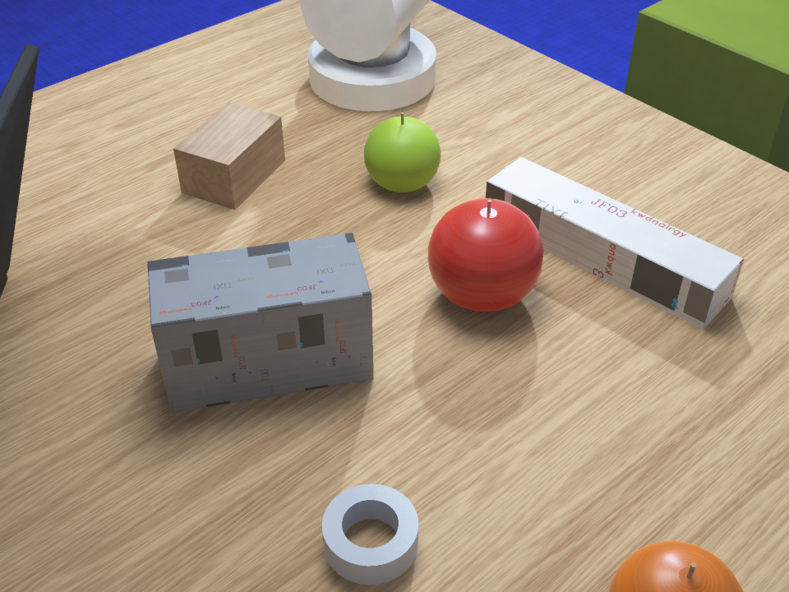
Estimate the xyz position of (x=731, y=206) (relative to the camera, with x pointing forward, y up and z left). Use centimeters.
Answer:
(78.7, 7.3, -27.7)

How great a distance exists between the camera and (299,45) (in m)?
0.993

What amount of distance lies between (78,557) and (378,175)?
37.7 cm

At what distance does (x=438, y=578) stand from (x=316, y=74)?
52.3 centimetres

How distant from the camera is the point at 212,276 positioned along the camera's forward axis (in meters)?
0.603

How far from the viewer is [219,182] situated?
2.533 ft

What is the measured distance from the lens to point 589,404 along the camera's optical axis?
628mm

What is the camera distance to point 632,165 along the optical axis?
0.831 m

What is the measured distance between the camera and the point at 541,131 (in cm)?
87.1

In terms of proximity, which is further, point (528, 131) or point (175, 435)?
point (528, 131)

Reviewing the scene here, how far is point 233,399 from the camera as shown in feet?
2.054

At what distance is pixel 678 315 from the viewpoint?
687 mm

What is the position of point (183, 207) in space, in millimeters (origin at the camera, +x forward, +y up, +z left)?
(787, 73, 173)

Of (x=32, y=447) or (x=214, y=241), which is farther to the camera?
(x=214, y=241)

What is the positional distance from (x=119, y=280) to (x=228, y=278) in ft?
0.510

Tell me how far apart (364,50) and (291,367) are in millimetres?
360

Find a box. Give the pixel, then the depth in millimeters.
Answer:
(621, 243), 690 millimeters

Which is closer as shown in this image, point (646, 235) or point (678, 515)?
point (678, 515)
